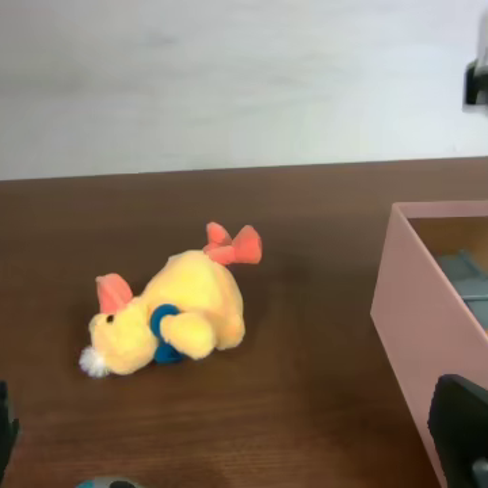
<question>In which lateral direction, left or right, does the yellow plush duck at pixel <160, 326> sit relative to the gripper?</question>
<answer>left</answer>
<question>What's the forward offset of the yellow plush duck at pixel <160, 326> from the fingertips along the tool axis in metres?</question>
<answer>approx. 0.172m</answer>
